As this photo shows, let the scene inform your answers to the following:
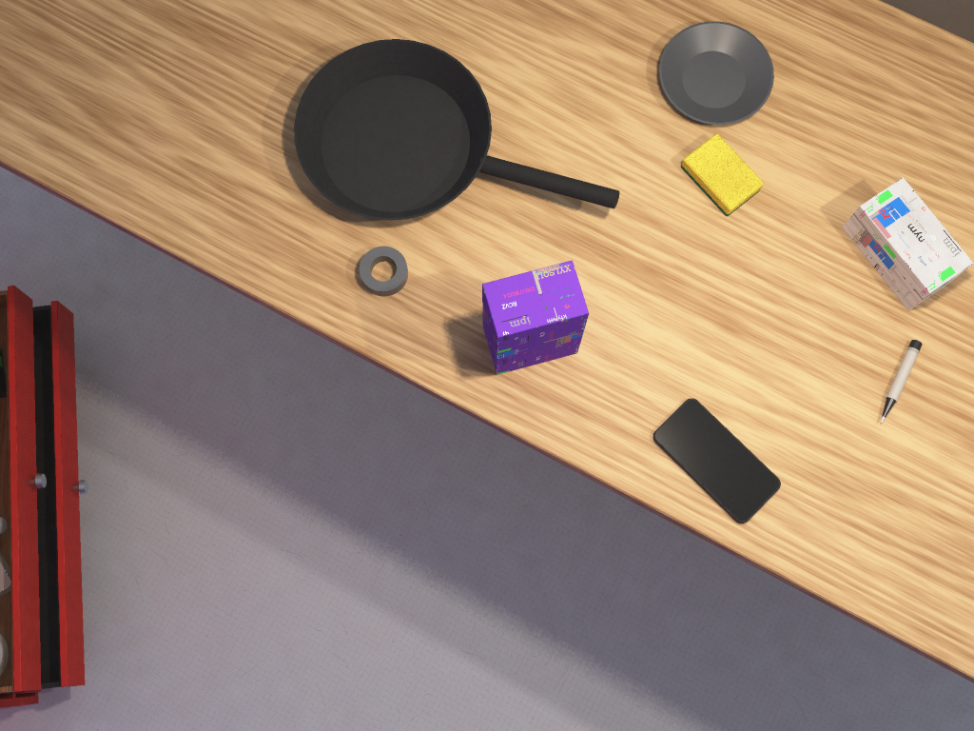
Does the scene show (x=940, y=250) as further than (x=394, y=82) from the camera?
No

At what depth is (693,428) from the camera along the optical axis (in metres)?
1.312

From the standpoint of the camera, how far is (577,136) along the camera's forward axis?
141.4 centimetres

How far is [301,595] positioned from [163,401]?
47.5 centimetres

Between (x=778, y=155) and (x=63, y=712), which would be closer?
(x=778, y=155)

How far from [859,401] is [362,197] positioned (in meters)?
0.644

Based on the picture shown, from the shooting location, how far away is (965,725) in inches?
81.72

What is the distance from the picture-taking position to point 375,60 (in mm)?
1413

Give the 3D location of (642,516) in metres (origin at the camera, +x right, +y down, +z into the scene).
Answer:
(0.299, 0.290, 2.173)

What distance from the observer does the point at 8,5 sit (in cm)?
146.2

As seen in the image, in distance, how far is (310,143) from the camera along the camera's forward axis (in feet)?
4.553

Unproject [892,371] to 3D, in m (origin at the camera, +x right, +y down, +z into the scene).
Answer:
(0.481, 0.007, 1.337)

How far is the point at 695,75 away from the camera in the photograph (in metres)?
1.430

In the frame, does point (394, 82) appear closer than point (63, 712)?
Yes

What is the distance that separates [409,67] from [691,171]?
376 millimetres

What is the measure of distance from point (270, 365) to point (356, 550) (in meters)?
0.409

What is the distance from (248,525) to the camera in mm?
2170
